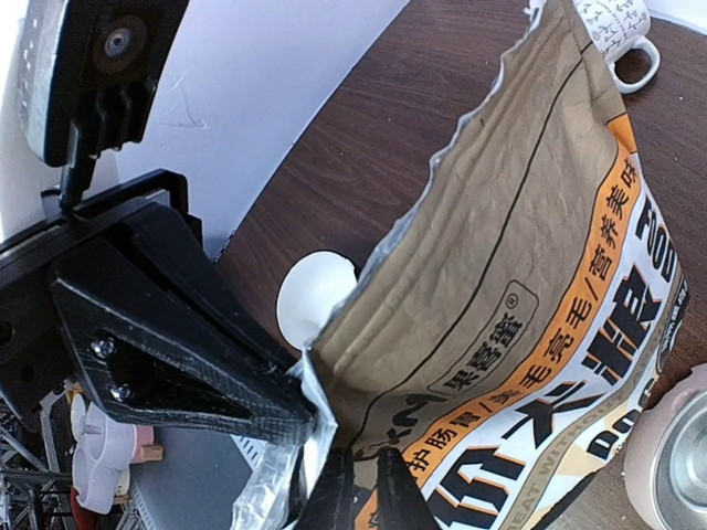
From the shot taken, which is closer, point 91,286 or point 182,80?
point 91,286

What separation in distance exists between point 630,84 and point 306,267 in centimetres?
45.1

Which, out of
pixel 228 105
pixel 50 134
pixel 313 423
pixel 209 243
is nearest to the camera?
pixel 50 134

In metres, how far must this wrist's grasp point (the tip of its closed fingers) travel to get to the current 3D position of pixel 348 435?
0.009

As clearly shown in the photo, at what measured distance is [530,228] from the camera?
0.089m

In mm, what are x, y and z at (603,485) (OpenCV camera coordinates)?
(220, 201, 246)

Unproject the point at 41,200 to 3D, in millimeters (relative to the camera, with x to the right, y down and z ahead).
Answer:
(-97, -19, 85)

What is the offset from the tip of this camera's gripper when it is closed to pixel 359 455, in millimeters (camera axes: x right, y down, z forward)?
(-1, 2, 8)

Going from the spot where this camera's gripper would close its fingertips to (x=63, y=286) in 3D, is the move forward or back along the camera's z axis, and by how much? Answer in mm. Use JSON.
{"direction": "back", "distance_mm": 20}

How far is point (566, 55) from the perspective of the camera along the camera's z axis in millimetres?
85

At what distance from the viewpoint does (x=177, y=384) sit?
4.20 inches

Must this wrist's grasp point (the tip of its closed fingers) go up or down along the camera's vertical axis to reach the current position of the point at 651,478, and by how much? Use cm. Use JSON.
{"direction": "down", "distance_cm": 10.9}

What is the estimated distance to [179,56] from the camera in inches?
18.00

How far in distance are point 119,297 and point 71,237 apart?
2.8 centimetres

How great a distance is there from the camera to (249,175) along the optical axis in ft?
2.077

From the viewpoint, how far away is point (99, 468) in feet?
1.652

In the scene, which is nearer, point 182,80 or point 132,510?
point 182,80

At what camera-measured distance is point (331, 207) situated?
0.514 m

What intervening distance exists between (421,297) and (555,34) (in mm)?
81

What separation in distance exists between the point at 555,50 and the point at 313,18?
23.67 inches

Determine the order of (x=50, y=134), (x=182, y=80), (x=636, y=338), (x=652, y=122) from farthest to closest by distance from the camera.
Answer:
(x=182, y=80) > (x=652, y=122) > (x=636, y=338) > (x=50, y=134)

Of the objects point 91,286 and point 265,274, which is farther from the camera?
point 265,274

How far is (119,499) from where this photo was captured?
0.564 metres

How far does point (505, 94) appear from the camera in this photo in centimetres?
7.8

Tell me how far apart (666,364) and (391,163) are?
39.8cm

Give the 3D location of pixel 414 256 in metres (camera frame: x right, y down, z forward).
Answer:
(0.012, -0.001, 0.079)

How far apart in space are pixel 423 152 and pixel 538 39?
39.2 centimetres
